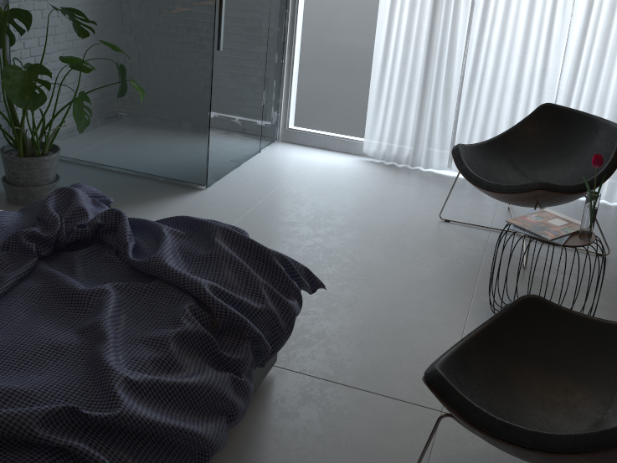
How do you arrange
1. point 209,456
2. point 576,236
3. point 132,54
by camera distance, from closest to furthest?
point 209,456 → point 576,236 → point 132,54

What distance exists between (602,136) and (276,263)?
247 cm

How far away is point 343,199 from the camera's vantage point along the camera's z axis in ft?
14.6

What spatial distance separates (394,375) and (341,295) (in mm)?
606

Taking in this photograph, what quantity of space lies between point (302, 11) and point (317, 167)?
1144mm

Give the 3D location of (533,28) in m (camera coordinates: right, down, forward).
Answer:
(1.43, -1.29, 4.57)

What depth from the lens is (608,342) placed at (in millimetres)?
2353

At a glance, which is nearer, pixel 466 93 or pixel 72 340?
pixel 72 340

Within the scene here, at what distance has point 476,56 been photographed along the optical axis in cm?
468

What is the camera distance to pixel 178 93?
13.9 ft

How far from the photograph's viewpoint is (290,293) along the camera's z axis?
7.54 feet

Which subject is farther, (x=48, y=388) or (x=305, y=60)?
(x=305, y=60)

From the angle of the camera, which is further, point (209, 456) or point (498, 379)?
point (498, 379)

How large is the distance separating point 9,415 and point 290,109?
160 inches

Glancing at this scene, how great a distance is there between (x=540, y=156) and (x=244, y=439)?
2.59m

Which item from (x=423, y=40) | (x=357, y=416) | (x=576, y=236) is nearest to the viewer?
(x=357, y=416)

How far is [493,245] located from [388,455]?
186 centimetres

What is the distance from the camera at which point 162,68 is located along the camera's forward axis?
4.22 meters

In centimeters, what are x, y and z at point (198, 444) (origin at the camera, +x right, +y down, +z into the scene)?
(-25, 49, 176)

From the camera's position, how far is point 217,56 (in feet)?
13.6

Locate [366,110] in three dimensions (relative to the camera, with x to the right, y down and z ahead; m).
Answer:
(0.41, -0.87, 5.22)

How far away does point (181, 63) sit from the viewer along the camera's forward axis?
417cm

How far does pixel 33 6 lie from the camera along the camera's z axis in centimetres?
435
